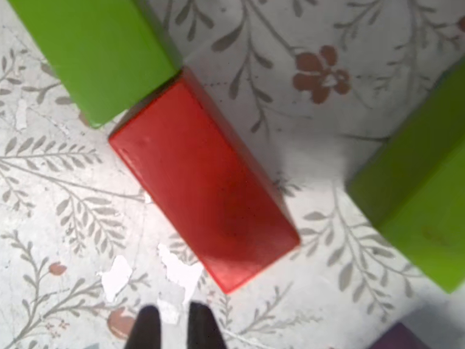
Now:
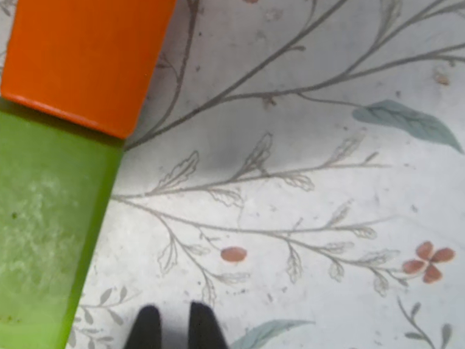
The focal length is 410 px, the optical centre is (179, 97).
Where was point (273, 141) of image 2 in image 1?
out of view
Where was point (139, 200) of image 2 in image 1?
out of view
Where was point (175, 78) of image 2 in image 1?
out of view
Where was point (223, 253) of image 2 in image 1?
out of view
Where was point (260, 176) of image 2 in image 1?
out of view
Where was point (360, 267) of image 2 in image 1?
out of view
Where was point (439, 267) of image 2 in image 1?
out of view
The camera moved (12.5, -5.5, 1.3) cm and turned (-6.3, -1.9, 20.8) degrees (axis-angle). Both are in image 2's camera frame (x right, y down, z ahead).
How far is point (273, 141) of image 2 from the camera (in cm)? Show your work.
In image 1: out of view, so can't triangulate
Depth by eye ≈ 12.0 cm
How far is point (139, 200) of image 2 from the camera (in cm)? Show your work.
In image 1: out of view, so can't triangulate
Depth by eye ≈ 12.6 cm
